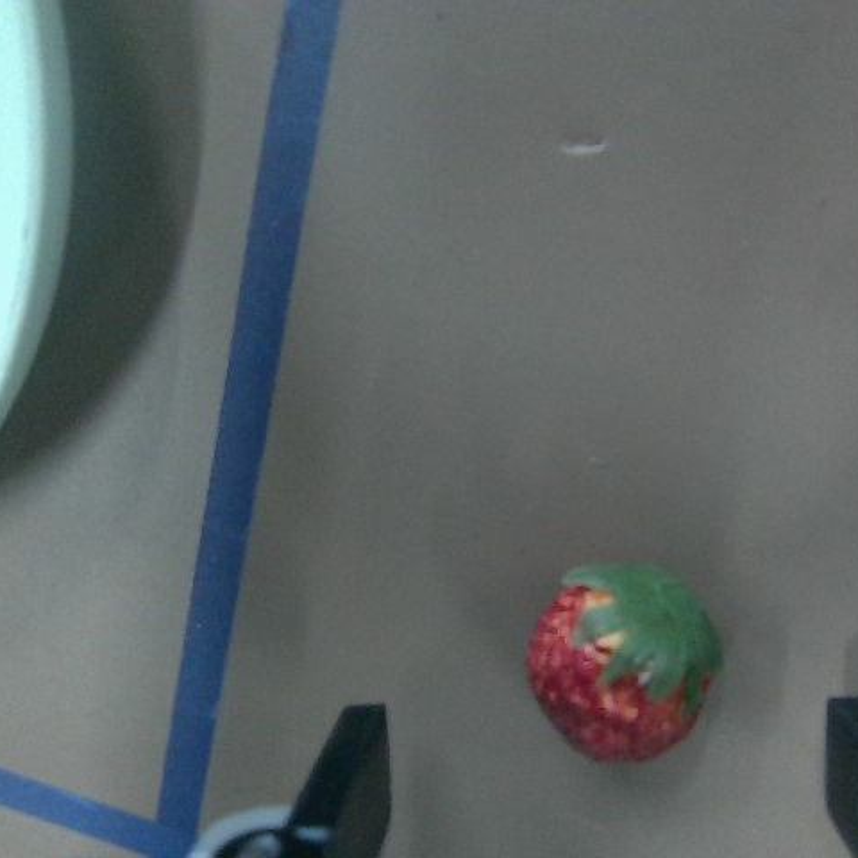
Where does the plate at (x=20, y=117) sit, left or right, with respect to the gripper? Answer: Left.
